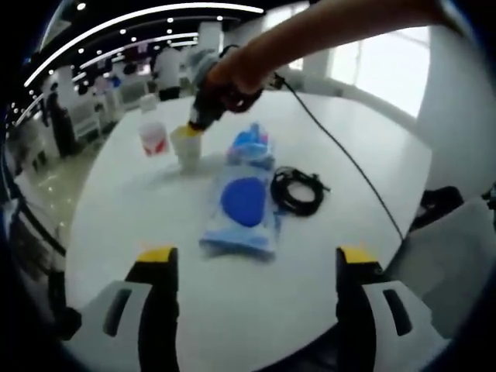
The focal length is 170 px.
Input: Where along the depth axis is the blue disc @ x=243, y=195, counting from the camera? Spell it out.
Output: Twenty-nine centimetres
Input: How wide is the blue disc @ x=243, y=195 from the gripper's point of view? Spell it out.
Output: Seven centimetres
